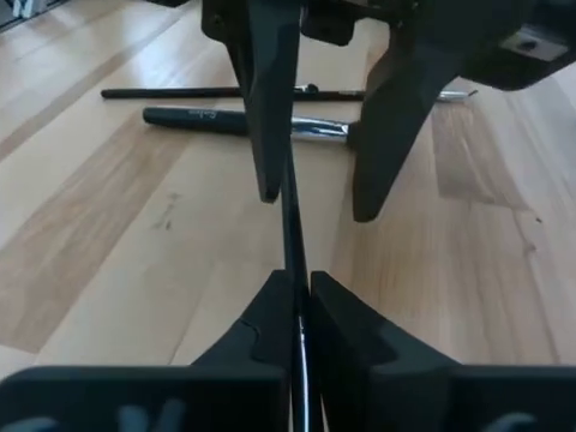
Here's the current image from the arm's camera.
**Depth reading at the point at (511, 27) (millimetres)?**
121

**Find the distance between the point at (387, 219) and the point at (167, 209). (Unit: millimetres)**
98

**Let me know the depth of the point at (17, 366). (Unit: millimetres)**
117

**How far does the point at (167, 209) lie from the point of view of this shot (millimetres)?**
172

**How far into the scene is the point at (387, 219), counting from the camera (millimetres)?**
174

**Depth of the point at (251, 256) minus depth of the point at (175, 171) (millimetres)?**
-37

